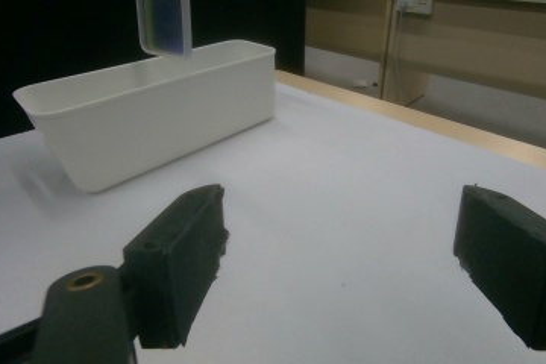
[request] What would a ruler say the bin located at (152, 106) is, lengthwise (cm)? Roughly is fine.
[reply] My estimate is 26 cm.
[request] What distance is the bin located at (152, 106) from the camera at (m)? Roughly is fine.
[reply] Roughly 0.34 m from the viewpoint.
